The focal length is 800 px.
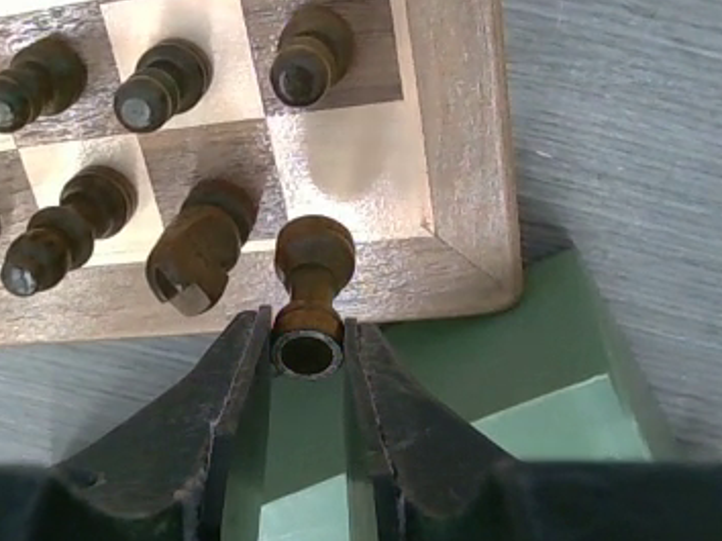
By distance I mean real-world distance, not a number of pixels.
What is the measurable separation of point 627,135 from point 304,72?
0.091 metres

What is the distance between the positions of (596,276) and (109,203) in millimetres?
125

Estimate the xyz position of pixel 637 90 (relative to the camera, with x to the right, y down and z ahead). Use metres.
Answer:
(0.065, -0.042, 0.188)

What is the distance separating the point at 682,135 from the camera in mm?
193

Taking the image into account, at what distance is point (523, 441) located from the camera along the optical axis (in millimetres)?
167

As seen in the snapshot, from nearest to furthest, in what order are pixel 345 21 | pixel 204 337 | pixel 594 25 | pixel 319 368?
1. pixel 319 368
2. pixel 345 21
3. pixel 594 25
4. pixel 204 337

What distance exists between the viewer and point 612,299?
8.49 inches

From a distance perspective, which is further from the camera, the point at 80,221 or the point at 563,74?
the point at 563,74

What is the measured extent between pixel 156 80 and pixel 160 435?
0.083 m

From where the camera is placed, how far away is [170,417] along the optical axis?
94 millimetres

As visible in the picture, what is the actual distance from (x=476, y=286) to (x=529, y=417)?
0.124 feet

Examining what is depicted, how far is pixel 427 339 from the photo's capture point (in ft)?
0.674

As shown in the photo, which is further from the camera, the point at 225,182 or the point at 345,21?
the point at 225,182

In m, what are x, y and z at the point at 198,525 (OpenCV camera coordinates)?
(-0.013, 0.021, 0.066)

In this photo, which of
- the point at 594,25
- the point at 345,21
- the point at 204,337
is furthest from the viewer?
the point at 204,337

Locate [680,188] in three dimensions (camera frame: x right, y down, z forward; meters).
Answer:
(0.078, -0.020, 0.199)

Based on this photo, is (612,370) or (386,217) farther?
(386,217)

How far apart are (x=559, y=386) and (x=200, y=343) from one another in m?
0.115

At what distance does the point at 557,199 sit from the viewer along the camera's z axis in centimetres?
20.3

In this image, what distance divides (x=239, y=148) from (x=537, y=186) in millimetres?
76

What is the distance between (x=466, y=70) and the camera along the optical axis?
0.165 m

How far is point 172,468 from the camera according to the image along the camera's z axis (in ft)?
0.253

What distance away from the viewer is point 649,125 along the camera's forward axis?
192 mm
